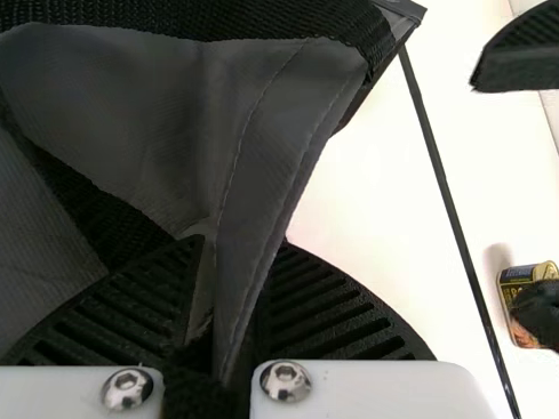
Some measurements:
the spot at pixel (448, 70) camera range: 0.567 metres
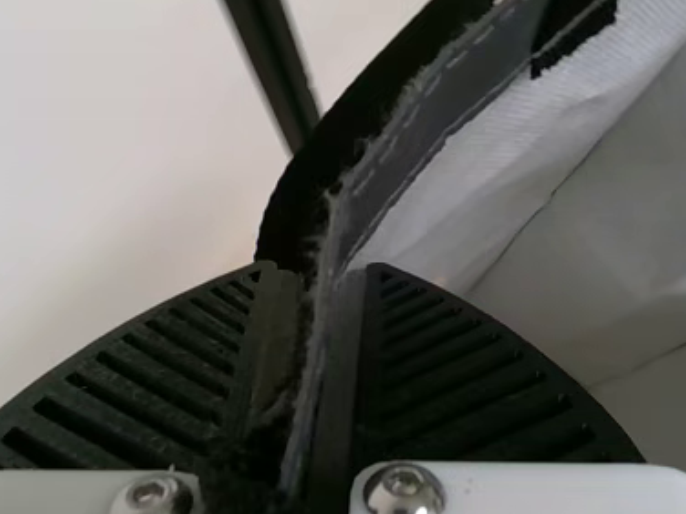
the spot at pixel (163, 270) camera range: 0.529 metres
